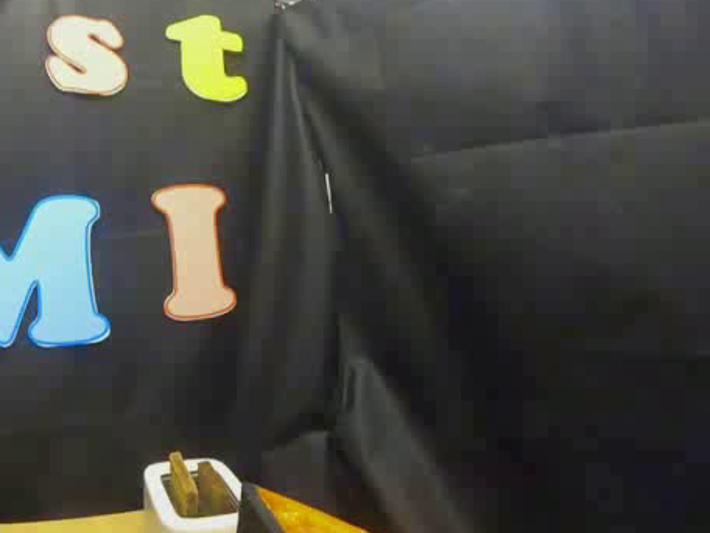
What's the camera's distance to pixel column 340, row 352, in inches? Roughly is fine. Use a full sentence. The estimated depth of pixel column 340, row 352 from the camera is 45 in.
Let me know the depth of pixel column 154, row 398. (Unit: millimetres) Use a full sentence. The depth of pixel column 154, row 398 is 888 mm.
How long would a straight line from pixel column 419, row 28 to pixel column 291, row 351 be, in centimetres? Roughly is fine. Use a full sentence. The straight-line distance between pixel column 419, row 28 and pixel column 291, row 351 is 91 cm.
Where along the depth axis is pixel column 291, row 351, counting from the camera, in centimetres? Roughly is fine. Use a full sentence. Pixel column 291, row 351 lies at roughly 110 cm from the camera.
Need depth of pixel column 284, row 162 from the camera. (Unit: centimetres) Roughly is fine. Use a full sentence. The camera sees pixel column 284, row 162 at a depth of 121 cm.
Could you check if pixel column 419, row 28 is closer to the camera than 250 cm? Yep.
